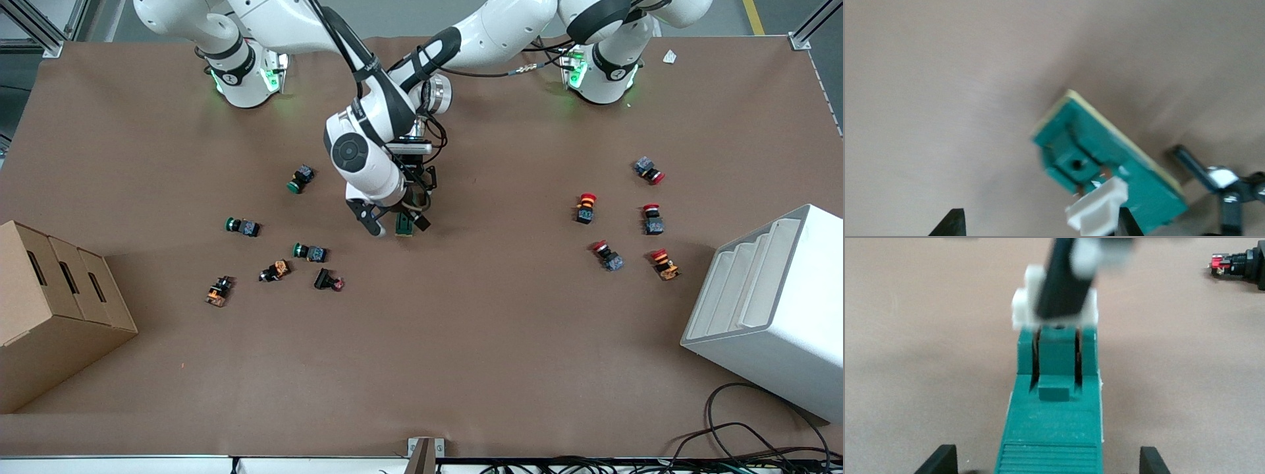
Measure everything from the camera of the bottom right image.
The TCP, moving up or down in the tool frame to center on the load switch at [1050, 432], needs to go 30 millimeters up.
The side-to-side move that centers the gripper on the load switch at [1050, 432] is 3 millimeters right.
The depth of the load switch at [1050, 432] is 130 millimeters.
